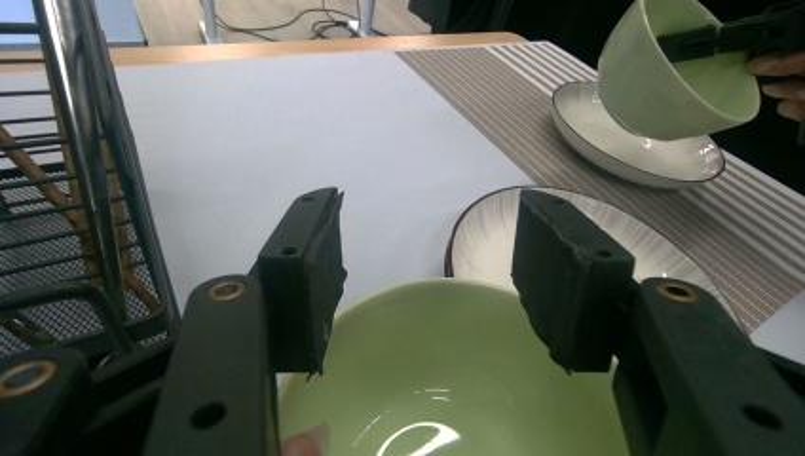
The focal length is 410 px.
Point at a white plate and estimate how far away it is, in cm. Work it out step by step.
Location: (678, 164)
Opposite edges: (552, 104), (710, 178)
Span in pixels = √((710 - 552)² + (178 - 104)²) = 174 px
Physical span ≈ 16.6 cm
Depth = focal length × physical span / span in pixels = 410 × 16.6 / 174 = 39.1 cm
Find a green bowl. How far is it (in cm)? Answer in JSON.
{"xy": [443, 384], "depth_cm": 18.2}
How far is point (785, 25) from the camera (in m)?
0.289
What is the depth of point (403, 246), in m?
0.288
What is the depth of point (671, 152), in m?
0.438
